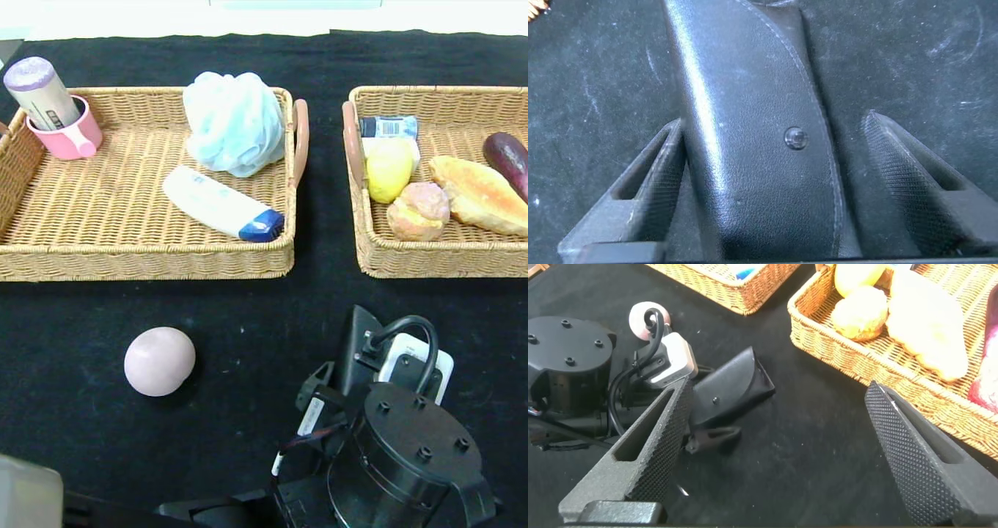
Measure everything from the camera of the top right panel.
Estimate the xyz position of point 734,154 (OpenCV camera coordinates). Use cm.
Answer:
(-0.9, 0.9, 9.3)

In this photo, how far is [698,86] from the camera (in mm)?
95

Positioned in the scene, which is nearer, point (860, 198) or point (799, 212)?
point (799, 212)

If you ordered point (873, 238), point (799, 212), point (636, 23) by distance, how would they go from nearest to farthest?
point (799, 212) → point (873, 238) → point (636, 23)

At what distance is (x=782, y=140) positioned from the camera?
98 millimetres

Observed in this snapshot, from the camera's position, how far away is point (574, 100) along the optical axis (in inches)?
5.47

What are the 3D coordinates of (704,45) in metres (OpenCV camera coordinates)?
(-0.022, -0.035, 0.098)

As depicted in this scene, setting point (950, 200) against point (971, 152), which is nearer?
point (950, 200)

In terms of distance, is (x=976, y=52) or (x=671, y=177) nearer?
(x=671, y=177)

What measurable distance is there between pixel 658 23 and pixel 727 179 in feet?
0.368

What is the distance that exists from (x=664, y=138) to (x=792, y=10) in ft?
0.307

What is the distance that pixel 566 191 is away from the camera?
131 millimetres

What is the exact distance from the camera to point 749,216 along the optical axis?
0.289ft

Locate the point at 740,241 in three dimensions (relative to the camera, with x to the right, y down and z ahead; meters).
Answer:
(-0.006, 0.040, 0.086)

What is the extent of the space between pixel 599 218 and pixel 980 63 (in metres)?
0.189

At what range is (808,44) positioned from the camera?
0.446 ft

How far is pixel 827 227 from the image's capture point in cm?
9.4

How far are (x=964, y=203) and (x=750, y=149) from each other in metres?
0.070

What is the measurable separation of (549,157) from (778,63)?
0.457ft

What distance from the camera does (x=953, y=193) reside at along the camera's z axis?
72 mm

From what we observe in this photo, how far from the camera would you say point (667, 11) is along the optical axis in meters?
0.102

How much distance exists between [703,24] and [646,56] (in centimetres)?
6.0

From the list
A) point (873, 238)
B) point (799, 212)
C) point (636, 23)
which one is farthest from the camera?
point (636, 23)
